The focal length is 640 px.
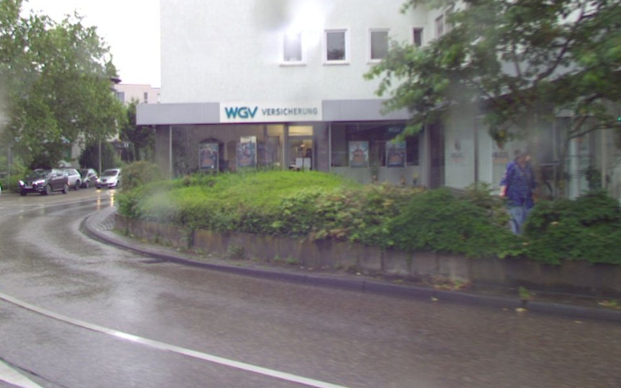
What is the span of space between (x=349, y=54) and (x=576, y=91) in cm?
1434

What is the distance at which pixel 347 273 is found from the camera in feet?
30.7

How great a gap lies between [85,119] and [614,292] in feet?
153

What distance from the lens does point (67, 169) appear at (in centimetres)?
6151

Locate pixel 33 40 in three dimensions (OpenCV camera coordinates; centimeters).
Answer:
(-1933, -1045, 4266)

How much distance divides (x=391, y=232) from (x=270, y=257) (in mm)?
2459

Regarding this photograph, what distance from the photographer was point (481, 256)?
319 inches

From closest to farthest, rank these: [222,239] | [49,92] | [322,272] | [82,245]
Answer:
[322,272] < [222,239] < [82,245] < [49,92]

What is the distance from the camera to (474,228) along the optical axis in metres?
8.16

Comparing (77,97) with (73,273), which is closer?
(73,273)

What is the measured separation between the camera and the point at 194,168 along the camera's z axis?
71.5 feet

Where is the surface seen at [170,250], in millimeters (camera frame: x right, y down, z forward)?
(-2874, 1135, 12978)

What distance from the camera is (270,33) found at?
70.4 feet

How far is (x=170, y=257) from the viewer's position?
12279mm

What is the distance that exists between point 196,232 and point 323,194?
2.58m

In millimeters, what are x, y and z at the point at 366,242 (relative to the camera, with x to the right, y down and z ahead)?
(737, 639, 9099)

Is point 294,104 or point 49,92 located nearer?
point 294,104

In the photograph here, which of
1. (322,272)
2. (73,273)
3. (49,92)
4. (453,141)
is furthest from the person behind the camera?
(49,92)

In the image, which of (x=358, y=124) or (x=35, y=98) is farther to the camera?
(x=35, y=98)

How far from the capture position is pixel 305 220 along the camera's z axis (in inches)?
395

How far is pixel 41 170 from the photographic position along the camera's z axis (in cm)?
5249

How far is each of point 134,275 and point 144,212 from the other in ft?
4.84

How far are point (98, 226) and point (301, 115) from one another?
7229mm
